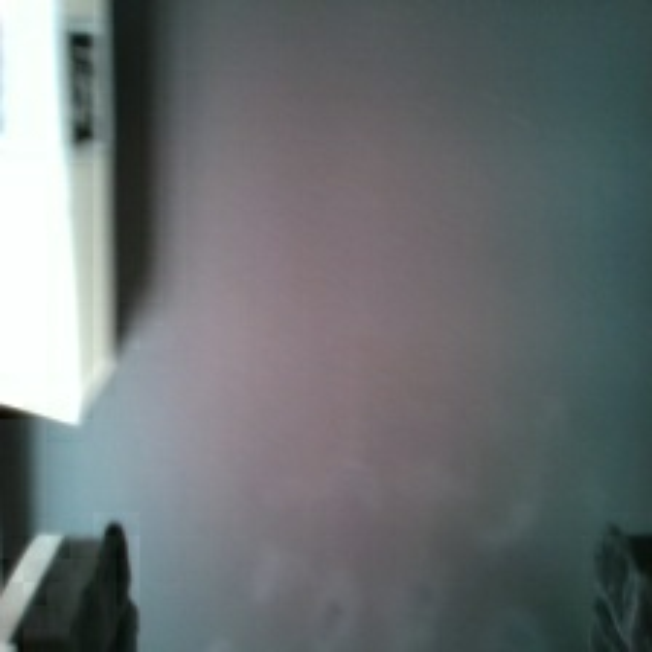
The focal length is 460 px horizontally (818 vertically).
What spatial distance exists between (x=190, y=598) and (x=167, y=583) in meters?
0.011

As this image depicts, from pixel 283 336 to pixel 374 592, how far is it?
0.076 metres

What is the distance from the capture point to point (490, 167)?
17.0 centimetres

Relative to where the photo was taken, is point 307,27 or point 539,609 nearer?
point 307,27

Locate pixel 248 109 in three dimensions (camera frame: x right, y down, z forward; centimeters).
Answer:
(-3.0, -4.3, 16.7)

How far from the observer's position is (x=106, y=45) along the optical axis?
0.163m

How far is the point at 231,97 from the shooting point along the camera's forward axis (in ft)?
0.547

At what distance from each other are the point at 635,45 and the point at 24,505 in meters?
0.260

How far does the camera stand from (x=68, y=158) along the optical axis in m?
0.146

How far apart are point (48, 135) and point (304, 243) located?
0.279 ft

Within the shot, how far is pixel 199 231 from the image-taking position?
17.5 centimetres

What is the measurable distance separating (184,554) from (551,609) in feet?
0.524

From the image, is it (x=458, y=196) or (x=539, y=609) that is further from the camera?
(x=539, y=609)

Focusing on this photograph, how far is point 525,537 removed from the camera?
195mm

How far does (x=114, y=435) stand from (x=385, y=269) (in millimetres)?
117

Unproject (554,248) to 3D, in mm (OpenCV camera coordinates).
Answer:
(85, -15, 174)

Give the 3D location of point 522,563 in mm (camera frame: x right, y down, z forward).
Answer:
(82, 58, 197)

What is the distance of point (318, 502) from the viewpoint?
0.636 ft

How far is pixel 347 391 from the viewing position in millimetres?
185

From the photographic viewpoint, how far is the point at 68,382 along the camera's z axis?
0.158 m
